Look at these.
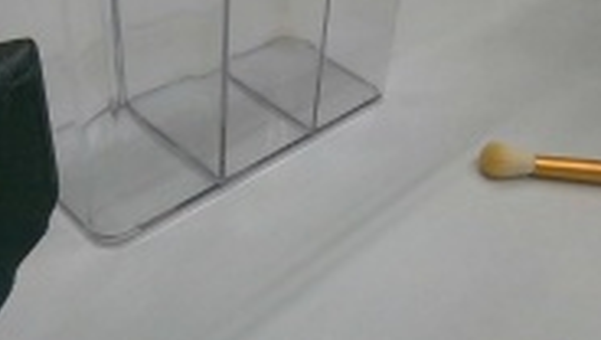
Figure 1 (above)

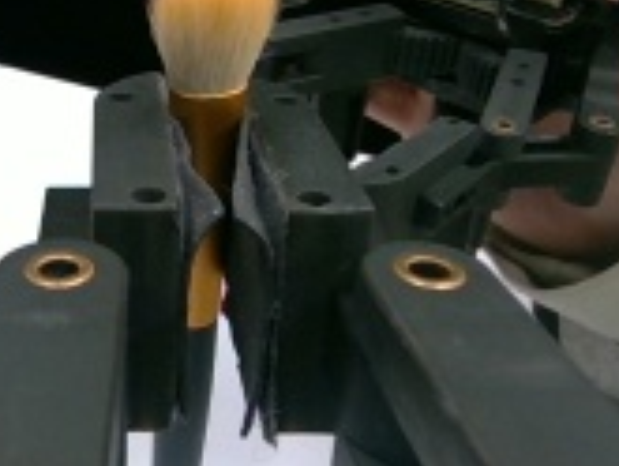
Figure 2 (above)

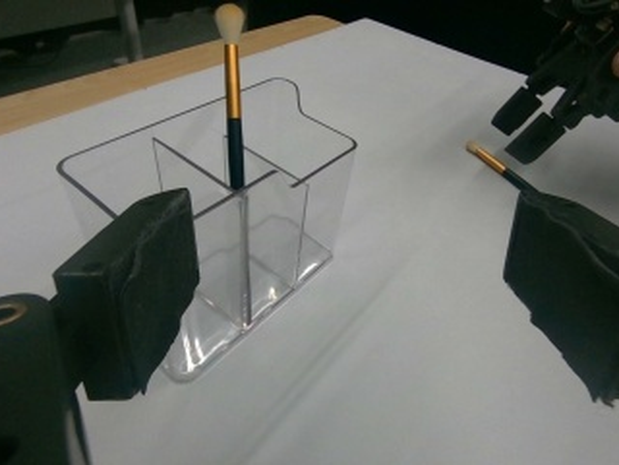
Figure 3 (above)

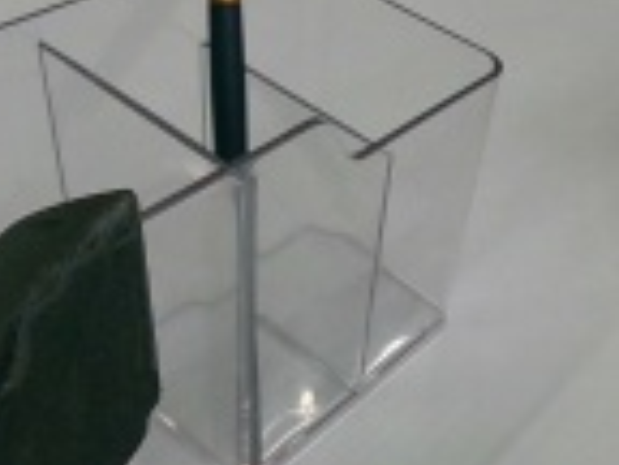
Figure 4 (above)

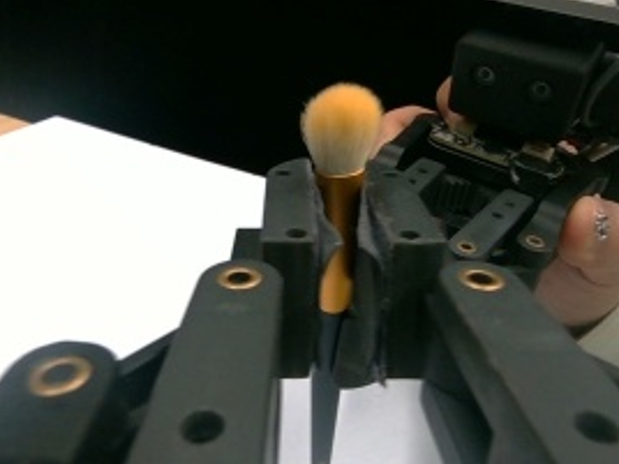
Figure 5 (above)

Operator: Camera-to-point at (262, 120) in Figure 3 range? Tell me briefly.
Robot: 24.4 cm or so.
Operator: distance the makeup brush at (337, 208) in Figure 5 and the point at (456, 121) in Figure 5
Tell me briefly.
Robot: ~11.0 cm
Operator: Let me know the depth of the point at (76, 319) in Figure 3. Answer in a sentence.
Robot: The camera is 7.0 cm from the point at (76, 319) in Figure 3.
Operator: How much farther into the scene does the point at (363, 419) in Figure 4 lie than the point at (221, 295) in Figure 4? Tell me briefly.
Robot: Something like 7.2 cm.
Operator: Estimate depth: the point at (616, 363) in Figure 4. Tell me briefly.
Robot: Close to 26.4 cm.
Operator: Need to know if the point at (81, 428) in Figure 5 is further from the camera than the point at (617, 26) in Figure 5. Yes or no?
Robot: No.
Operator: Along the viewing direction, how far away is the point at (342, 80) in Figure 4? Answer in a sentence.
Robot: That's 25.5 cm.
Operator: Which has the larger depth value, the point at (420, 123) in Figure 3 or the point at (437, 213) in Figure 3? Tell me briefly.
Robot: the point at (420, 123) in Figure 3
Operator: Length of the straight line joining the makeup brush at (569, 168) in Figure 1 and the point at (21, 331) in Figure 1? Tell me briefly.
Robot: About 17.7 cm, straight-line.
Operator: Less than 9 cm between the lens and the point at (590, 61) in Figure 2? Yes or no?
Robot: No.
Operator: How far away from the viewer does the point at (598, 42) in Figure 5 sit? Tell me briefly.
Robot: 15.9 cm from the camera.
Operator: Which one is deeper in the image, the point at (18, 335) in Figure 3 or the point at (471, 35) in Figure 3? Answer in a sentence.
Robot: My answer is the point at (471, 35) in Figure 3.
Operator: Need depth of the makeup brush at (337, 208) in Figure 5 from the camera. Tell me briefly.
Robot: Maybe 10.4 cm.
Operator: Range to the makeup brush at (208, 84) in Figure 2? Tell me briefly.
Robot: Somewhere near 10.1 cm.
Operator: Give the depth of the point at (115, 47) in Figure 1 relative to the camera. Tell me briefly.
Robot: Somewhere near 16.9 cm.
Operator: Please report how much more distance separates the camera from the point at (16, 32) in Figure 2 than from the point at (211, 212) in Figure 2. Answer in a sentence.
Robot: It's 99.2 cm farther away.
